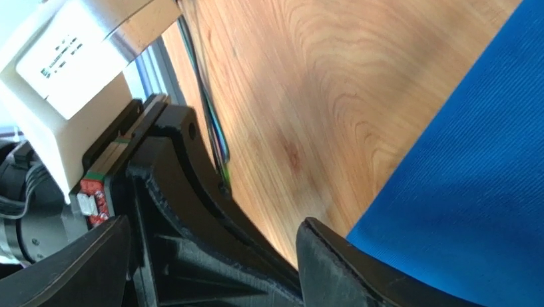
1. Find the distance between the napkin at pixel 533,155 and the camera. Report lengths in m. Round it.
About 0.12 m
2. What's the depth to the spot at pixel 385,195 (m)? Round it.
About 0.17 m
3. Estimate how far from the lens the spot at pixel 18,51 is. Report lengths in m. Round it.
About 0.12 m
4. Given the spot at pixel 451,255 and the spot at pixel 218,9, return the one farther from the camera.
The spot at pixel 218,9
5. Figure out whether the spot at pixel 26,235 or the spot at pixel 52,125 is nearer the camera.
The spot at pixel 52,125
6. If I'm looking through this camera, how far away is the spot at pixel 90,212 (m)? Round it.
About 0.14 m
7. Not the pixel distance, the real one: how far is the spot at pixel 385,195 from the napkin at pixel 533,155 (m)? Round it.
About 0.05 m
